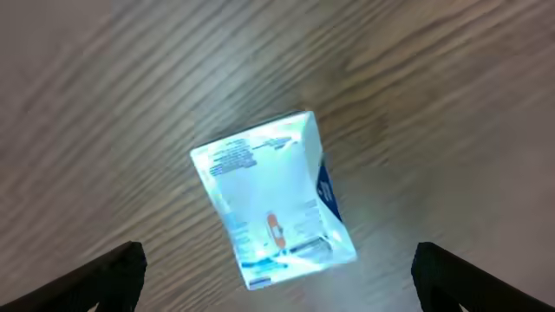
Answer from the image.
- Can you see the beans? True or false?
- false
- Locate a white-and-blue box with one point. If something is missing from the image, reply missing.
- 270,195
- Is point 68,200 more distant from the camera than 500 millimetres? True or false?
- false
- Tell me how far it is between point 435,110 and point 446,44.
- roughly 45 millimetres
